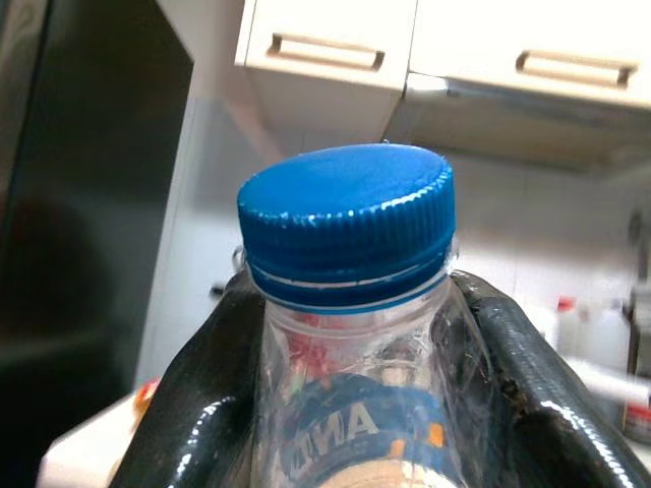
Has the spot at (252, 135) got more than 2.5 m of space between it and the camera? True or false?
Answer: False
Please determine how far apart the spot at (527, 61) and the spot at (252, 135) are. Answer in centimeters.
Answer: I'd say 61.9 cm.
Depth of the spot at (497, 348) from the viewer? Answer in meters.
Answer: I'd say 0.065 m.
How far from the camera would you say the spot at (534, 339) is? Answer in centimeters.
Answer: 6.6 cm or so.
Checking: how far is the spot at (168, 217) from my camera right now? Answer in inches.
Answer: 39.5 in from the camera.
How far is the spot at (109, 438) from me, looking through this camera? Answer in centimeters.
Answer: Its depth is about 45.3 cm.
